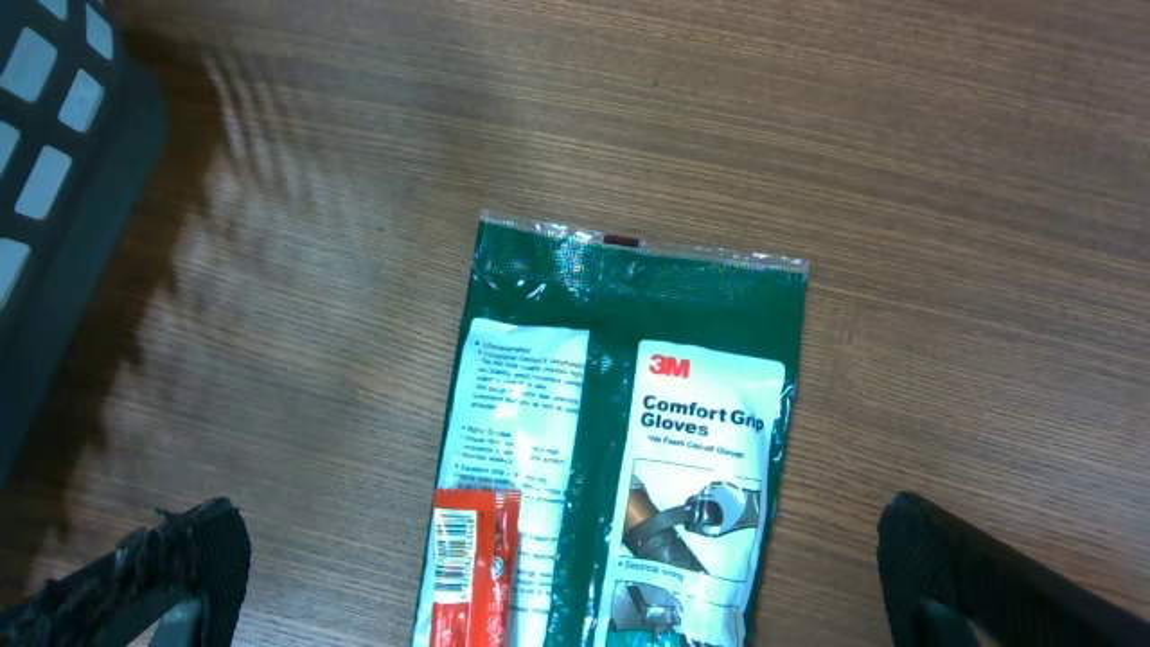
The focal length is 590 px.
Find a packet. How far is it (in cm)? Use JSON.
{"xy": [620, 401], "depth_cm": 23.3}
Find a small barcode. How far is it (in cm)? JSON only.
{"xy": [453, 522], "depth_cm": 21.6}
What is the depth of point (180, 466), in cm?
24.7
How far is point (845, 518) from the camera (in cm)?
23.6
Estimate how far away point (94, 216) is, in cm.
24.2
